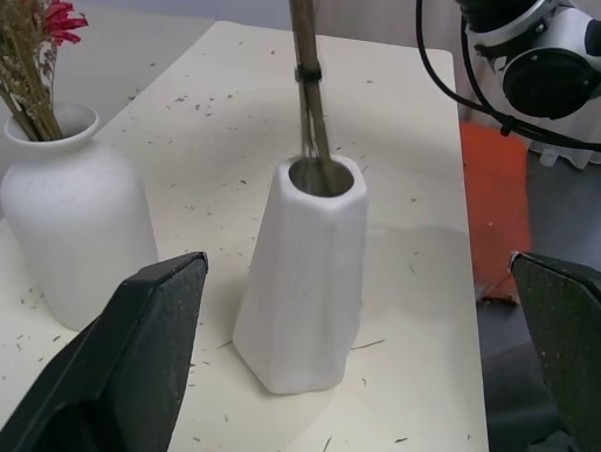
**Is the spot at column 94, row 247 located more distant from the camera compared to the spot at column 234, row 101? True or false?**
False

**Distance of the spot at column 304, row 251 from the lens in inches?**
Depth: 8.3 inches.

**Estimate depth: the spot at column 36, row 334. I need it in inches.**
I'd say 11.7 inches.

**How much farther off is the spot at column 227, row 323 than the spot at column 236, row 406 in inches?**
The spot at column 227, row 323 is 1.6 inches farther back.

